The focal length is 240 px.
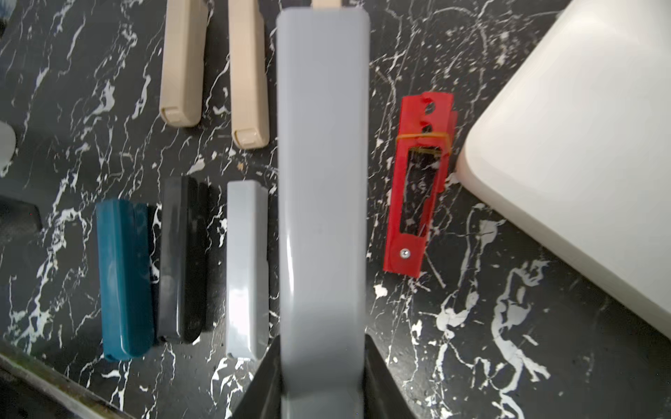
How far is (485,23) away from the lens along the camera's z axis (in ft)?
0.713

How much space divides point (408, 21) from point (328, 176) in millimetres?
247

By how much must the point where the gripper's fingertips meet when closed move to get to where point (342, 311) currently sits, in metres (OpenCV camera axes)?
(0.004, -0.023, -0.025)

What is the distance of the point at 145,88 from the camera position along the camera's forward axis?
282 millimetres

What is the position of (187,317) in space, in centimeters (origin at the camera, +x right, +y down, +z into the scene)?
(-12.2, 8.7, 20.6)

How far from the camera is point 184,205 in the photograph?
8.33 inches

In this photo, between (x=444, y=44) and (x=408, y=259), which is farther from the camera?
(x=444, y=44)

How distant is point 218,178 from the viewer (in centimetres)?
24.7

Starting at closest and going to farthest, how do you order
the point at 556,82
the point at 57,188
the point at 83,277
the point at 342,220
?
the point at 342,220 → the point at 556,82 → the point at 83,277 → the point at 57,188

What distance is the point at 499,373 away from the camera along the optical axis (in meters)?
0.179

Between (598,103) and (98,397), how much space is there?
0.491 m

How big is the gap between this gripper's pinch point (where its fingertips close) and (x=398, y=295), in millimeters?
121

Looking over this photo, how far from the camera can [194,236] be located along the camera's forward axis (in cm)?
22.1

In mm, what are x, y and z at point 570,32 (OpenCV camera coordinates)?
(173, -118, 166)

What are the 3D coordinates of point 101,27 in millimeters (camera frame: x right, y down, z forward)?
(-298, -227, 310)

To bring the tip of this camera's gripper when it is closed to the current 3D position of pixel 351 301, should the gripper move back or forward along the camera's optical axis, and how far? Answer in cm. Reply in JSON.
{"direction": "back", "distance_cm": 2.6}

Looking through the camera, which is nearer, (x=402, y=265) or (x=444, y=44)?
(x=402, y=265)

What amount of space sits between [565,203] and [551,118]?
0.056 meters

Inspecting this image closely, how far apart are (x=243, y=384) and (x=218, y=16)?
371 millimetres

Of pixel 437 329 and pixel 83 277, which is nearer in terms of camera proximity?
pixel 437 329

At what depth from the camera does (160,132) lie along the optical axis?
0.883 feet

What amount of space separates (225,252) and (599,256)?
28.8cm

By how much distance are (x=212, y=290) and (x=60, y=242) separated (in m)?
0.207

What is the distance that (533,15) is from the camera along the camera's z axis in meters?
0.210

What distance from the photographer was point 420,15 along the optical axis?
23.0 centimetres

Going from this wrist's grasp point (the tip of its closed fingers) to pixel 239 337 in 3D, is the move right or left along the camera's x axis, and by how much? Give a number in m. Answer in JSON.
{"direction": "left", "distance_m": 0.071}

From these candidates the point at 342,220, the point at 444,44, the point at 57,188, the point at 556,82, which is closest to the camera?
the point at 342,220
